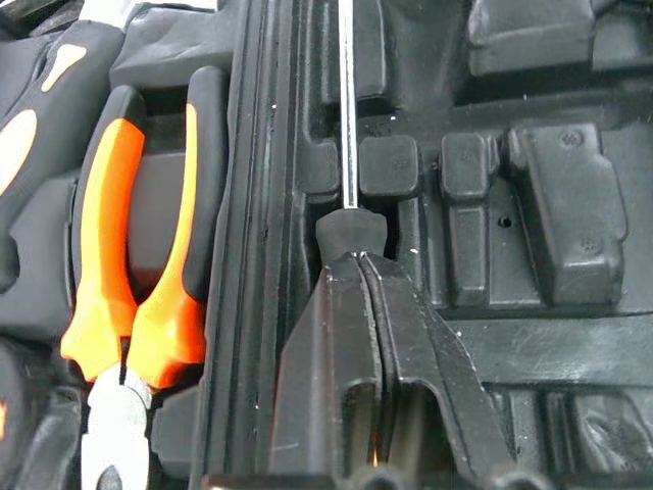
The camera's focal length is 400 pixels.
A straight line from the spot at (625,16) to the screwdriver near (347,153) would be 4 inches long.
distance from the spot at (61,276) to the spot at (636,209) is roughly 7 inches
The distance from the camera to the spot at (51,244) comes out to 5 inches.
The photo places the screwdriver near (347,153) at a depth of 5 inches.
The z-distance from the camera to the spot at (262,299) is 4 inches.
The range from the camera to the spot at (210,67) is 5 inches.
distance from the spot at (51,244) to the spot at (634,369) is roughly 7 inches
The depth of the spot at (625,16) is 5 inches.
